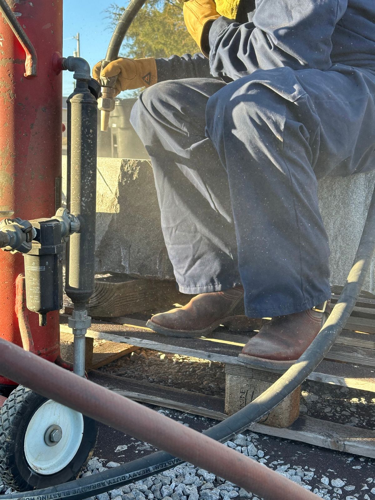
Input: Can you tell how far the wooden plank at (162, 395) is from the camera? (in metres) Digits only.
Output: 1.59
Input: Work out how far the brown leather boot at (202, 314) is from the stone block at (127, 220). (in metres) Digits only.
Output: 0.33
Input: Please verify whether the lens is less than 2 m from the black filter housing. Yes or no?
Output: yes
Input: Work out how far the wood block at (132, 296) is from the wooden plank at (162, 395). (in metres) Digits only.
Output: 0.29
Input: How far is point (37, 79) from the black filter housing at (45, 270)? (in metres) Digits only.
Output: 0.37
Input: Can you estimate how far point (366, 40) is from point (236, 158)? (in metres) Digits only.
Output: 0.39
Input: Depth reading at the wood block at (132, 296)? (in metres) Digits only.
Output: 1.79
